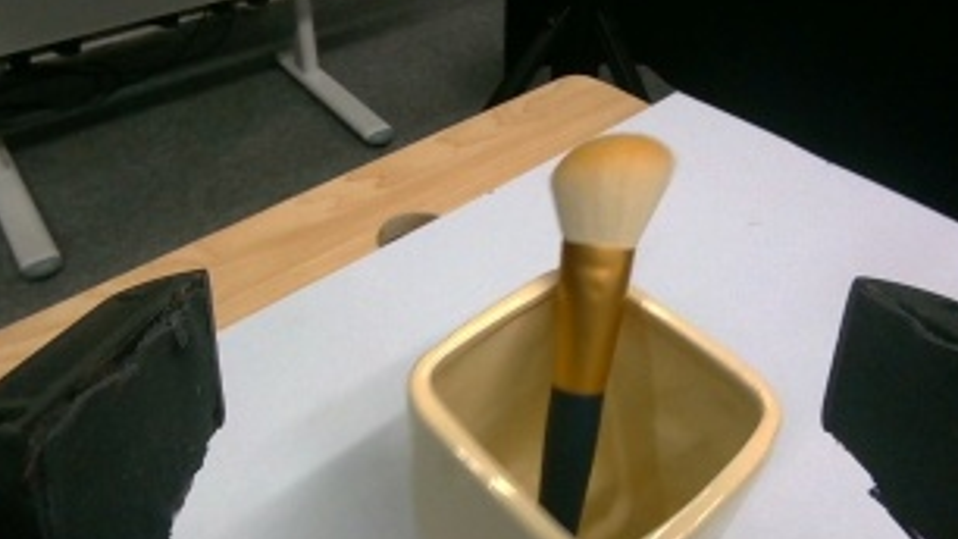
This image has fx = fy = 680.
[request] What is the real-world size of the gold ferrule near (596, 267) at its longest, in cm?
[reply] 4.4 cm
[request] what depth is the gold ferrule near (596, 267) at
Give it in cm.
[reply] 20.0 cm
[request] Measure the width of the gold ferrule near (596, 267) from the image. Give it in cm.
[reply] 2.0 cm
